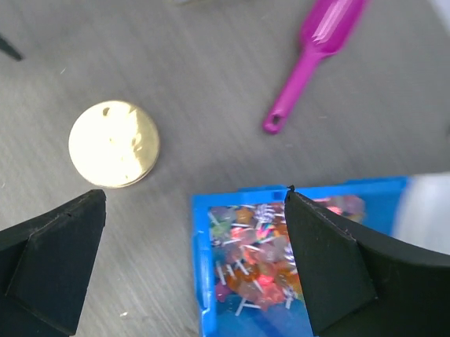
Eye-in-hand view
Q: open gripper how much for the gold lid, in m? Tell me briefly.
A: The real width of the gold lid is roughly 0.084 m.
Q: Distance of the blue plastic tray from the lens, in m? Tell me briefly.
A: The blue plastic tray is at a depth of 0.308 m.
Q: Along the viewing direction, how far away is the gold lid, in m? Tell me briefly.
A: The gold lid has a depth from the camera of 0.290 m.
